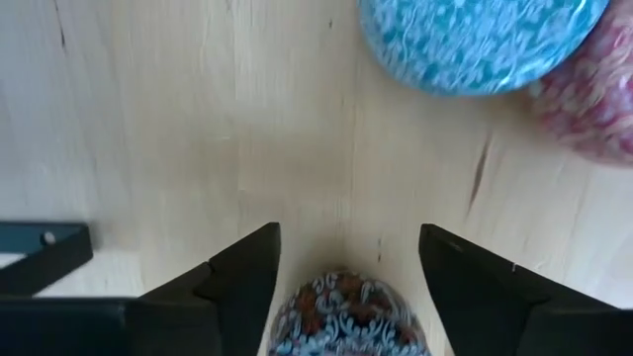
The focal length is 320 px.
<question>How far is the purple holder seen at (598, 94) laterally from where the fingertips are?</question>
<answer>6.3 centimetres right</answer>
<question>What's the camera's distance to the purple holder seen at (598, 94)?</question>
<answer>8.3 centimetres</answer>
<question>What vertical jog, in the gripper's own frame, puts the fingertips in line with the purple holder seen at (598, 94)?</question>
<answer>4.8 centimetres up</answer>
